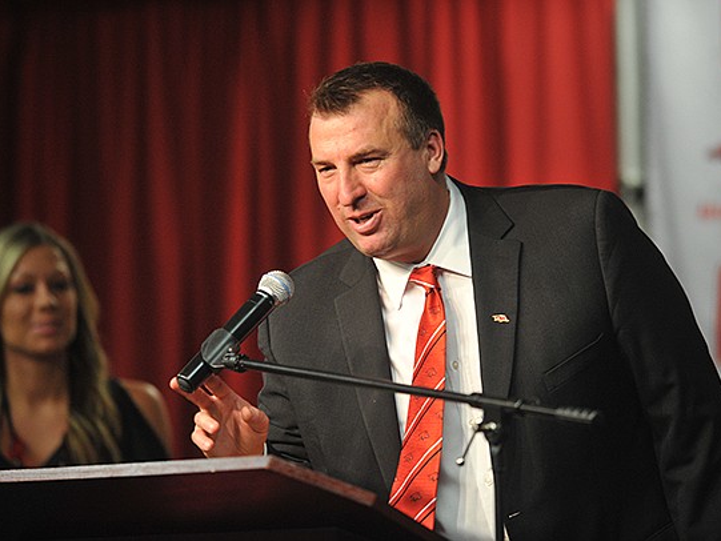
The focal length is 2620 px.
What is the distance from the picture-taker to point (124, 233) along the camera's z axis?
11.1m

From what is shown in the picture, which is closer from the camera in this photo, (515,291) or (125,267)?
(515,291)

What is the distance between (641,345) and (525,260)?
40 centimetres

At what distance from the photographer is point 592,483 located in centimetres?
512

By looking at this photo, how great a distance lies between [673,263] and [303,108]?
229 cm

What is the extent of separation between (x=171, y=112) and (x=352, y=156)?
5.78 m

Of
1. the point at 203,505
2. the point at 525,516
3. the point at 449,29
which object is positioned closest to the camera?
the point at 203,505

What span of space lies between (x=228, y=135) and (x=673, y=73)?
2.52 meters

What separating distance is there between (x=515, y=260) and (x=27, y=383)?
397cm

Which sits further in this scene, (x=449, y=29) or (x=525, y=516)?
(x=449, y=29)

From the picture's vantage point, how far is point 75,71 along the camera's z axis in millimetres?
11242

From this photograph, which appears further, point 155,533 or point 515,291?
point 515,291

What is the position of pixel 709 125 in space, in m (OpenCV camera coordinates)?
(1.16, -0.48, 8.73)

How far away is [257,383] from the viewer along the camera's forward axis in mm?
10268

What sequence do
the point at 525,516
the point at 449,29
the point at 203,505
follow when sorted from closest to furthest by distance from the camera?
the point at 203,505, the point at 525,516, the point at 449,29

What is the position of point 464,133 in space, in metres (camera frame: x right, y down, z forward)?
(0.40, -0.52, 10.01)

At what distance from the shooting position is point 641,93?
361 inches

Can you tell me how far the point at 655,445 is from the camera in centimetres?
517

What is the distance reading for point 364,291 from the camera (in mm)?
5606

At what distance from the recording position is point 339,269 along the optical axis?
5.84 m

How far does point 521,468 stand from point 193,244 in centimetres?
583

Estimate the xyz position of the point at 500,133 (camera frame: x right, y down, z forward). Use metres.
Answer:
(0.53, -0.52, 9.97)

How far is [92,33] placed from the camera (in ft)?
36.7
